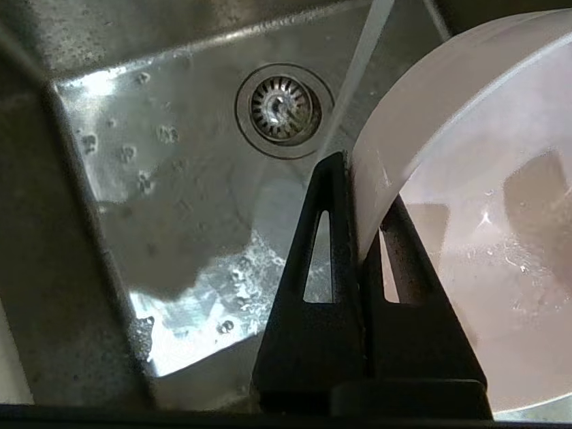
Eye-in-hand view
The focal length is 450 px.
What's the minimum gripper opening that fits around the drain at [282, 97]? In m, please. 0.107 m
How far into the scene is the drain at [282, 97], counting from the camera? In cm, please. 52.5 cm
